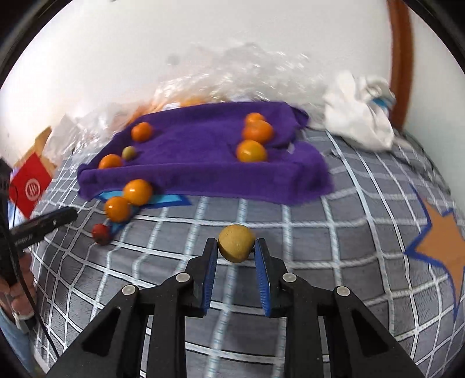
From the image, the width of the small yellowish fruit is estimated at 2.5 centimetres.
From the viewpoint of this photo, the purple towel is 24.4 centimetres away.
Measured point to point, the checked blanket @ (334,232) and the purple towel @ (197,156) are 19.7 centimetres apart.
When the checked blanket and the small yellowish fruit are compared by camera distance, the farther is the checked blanket.
